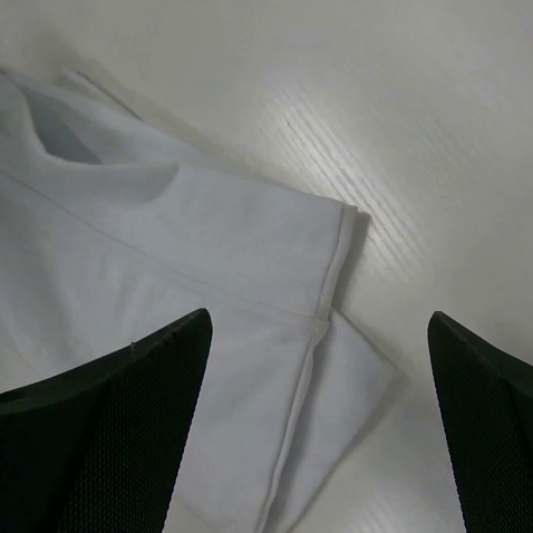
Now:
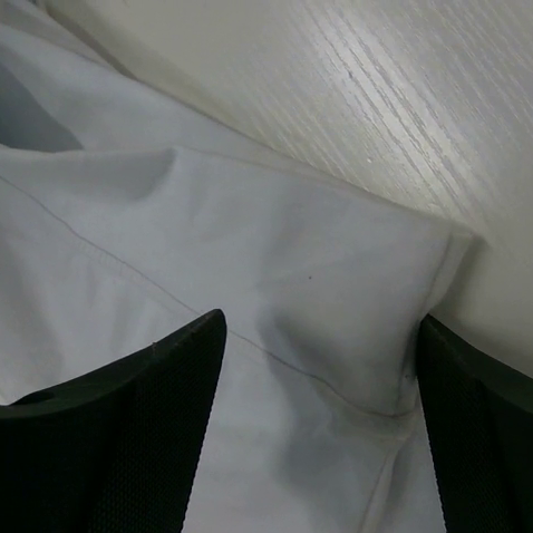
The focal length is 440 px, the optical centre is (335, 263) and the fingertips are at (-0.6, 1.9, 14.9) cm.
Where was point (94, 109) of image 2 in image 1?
[119, 143]
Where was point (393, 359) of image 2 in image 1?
[313, 283]
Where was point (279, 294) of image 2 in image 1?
[243, 253]
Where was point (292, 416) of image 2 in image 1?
[248, 333]
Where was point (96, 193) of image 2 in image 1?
[115, 197]
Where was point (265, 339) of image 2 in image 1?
[232, 285]
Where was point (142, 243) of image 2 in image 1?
[147, 231]
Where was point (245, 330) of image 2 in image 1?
[219, 281]
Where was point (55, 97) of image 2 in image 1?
[92, 135]
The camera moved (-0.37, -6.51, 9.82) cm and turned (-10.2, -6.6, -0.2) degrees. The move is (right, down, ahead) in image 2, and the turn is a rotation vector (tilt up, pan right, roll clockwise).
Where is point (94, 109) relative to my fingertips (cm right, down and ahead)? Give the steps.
In image 1: (119, 143)
Lens distortion: small
With the camera's turn undone = (119, 143) rotated by (10.2, 6.6, 0.2) degrees = (168, 61)
Disparity in x = 168 − 94 = 74 px
Pixels from centre = 168 − 335 = -167 px
Depth = (focal length × move right − pixels from centre × move ahead) ÷ disparity = (440 × (-0.37) − (-167) × 9.82) ÷ 74 = (-162.8 − (-1639.94)) ÷ 74 = 1477.14 ÷ 74 = 20.0 cm
Right of the camera ≈ -11.1 cm
Down from the camera ≈ -7.1 cm
Offset = (right, down, depth) − fingertips = (-11.1, -7.1, 20.0) − (-0.6, 1.9, 14.9) = (-10.5, -9.0, 5.1) cm
Would closing now pinch that exact spot? no
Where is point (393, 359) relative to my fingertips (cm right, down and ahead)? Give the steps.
In image 1: (313, 283)
Lens distortion: small
With the camera's turn undone = (313, 283) rotated by (10.2, 6.6, 0.2) degrees = (364, 204)
Disparity in y = 204 − 359 = -155 px
Pixels from centre = 204 − 263 = -59 px
Depth = (focal length × move down − pixels from centre × move ahead) ÷ disparity = (440 × (-6.51) − (-59) × 9.82) ÷ (-155) = (-2864.4 − (-579.38)) ÷ (-155) = -2285.02 ÷ (-155) = 14.7 cm
Right of the camera = (x − centre x) × depth ÷ focal length = (393 − 335) × 14.7 ÷ 440 = 1.9 cm
Down from the camera = (y − centre y) × depth ÷ focal length = (359 − 263) × 14.7 ÷ 440 = 3.2 cm
Offset = (right, down, depth) − fingertips = (1.9, 3.2, 14.7) − (-0.6, 1.9, 14.9) = (2.5, 1.3, -0.2) cm
Would closing now pinch that exact spot? maybe
